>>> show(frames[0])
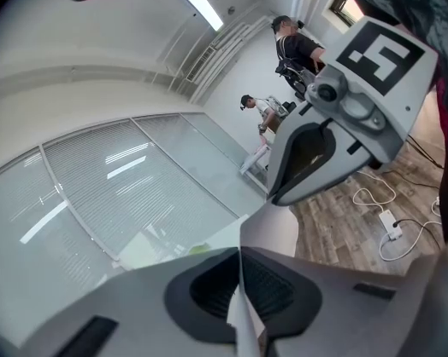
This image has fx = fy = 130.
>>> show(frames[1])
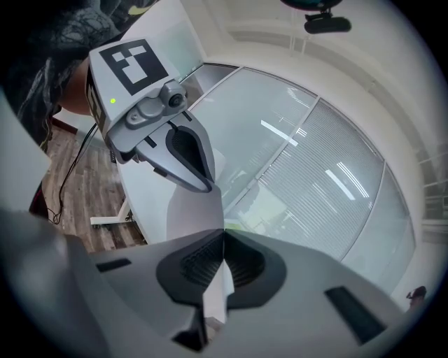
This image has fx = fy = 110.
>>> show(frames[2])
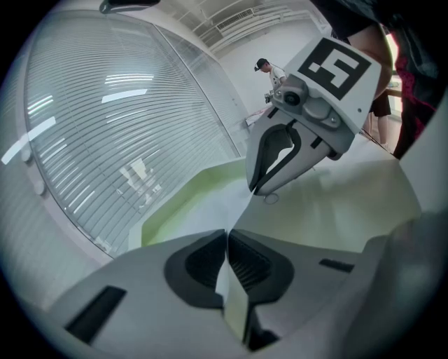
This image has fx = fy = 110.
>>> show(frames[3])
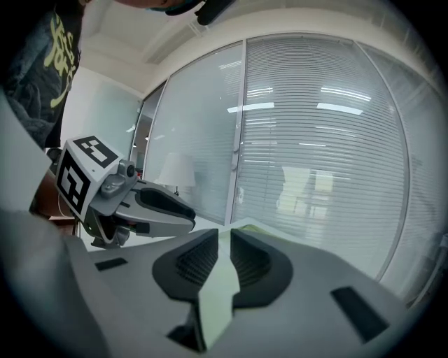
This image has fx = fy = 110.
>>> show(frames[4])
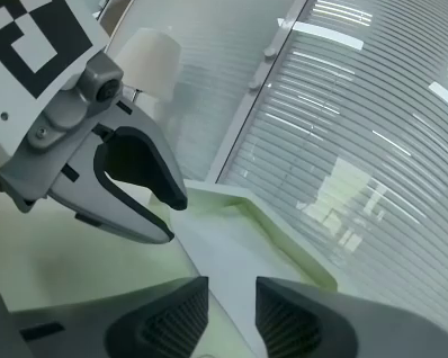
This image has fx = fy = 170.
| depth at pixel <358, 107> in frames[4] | 0.3 meters |
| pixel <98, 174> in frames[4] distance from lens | 0.1 meters |
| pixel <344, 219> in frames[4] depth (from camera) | 0.3 meters |
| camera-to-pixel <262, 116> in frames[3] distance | 0.5 meters |
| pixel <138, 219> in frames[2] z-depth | 0.3 meters |
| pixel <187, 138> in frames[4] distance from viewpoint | 0.5 meters |
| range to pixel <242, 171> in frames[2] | 0.3 meters |
